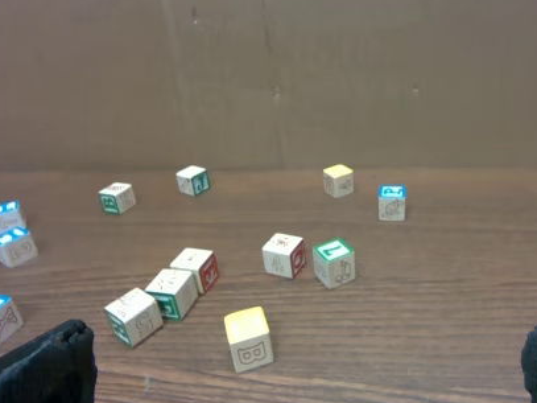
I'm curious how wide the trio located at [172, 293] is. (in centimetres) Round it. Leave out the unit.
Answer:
4
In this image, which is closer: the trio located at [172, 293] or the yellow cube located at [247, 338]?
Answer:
yellow cube
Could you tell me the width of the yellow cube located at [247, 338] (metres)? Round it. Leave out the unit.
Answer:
0.03
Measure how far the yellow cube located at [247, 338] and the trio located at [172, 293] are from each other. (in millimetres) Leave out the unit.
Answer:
91
